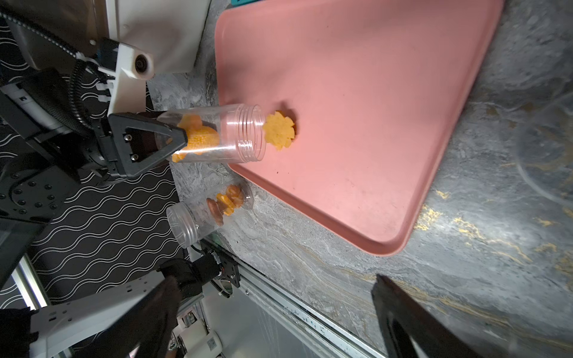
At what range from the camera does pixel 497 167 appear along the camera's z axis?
13.6 cm

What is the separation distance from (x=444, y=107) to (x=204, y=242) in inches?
24.42

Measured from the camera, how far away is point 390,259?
20.8cm

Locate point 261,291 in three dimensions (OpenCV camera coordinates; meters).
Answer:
(-0.036, 0.238, 0.439)

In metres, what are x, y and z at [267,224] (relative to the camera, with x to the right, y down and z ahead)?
(-0.018, 0.081, 0.354)

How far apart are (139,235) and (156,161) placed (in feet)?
1.969

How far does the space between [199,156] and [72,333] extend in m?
0.381

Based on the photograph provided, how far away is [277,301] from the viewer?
396 millimetres

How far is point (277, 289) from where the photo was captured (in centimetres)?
39.2

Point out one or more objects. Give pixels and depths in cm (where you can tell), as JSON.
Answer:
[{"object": "cookies", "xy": [198, 138], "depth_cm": 23.0}, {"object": "clear jar", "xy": [236, 136]}, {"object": "pink tray", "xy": [372, 108], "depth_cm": 18.0}]

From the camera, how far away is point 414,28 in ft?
0.475

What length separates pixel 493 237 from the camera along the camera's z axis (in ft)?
0.479

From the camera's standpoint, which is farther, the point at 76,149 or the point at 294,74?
the point at 76,149

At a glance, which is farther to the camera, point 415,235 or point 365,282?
point 365,282

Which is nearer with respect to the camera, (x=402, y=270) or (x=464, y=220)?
(x=464, y=220)

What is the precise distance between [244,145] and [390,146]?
146mm

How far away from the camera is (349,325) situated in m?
0.276

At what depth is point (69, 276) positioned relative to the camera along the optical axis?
579 millimetres
